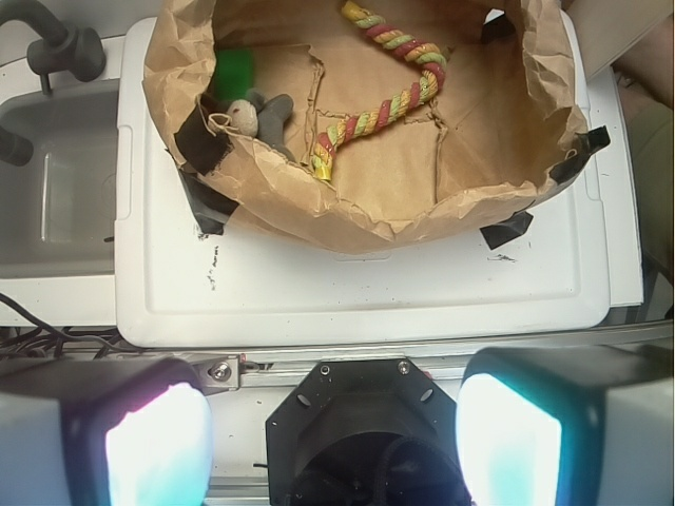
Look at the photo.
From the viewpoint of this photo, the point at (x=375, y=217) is 290 mm away.
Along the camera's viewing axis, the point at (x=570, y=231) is 285 mm out.
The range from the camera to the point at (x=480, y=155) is 290 mm.
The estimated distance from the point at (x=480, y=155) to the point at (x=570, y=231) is 100 mm.
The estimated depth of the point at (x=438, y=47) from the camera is 293 mm.
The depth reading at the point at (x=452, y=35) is 292 mm.
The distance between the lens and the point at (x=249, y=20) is 283 mm.
